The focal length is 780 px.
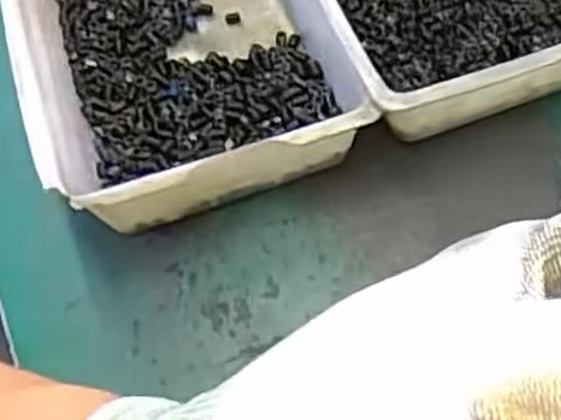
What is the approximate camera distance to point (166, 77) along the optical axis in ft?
1.29

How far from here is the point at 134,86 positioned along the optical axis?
394 mm

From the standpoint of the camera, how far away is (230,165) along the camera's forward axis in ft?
1.08

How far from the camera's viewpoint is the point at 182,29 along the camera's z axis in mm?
419

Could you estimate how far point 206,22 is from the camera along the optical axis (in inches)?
16.58

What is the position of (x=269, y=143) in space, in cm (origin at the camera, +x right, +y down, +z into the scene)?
(-0.4, -2.7, 32.0)

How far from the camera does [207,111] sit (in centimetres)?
38.1

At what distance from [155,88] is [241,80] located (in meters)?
0.04

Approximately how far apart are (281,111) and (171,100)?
2.16 inches

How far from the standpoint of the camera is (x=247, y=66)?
1.286 feet

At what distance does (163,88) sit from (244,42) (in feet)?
0.17

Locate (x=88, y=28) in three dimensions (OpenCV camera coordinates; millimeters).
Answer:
(-98, -94, 415)

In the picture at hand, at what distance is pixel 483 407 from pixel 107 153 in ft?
0.99

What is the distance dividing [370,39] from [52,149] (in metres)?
0.15

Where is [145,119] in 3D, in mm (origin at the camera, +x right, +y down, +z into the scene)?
(-64, -44, 384)

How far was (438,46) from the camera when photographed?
36.9 cm

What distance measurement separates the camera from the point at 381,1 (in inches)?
15.21

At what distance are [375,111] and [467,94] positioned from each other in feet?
0.13
